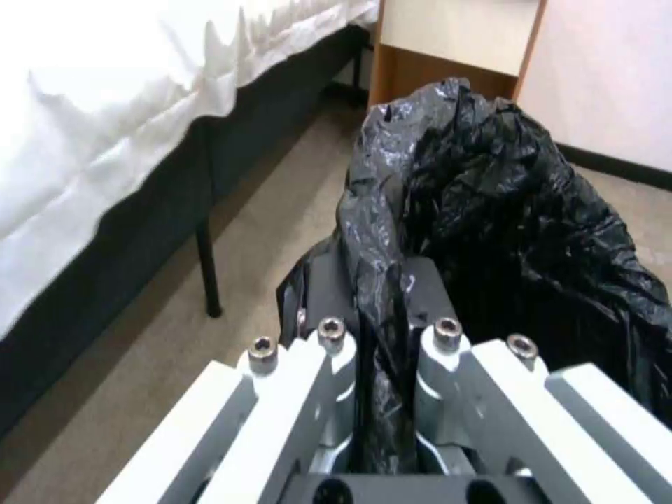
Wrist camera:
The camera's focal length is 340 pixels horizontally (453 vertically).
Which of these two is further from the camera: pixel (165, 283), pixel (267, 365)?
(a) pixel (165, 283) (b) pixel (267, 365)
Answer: a
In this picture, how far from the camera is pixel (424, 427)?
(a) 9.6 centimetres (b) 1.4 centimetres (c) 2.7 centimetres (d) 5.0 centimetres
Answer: a
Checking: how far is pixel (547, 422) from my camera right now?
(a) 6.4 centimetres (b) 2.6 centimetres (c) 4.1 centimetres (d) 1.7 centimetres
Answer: a
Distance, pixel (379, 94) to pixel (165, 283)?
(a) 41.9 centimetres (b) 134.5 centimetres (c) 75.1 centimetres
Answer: c
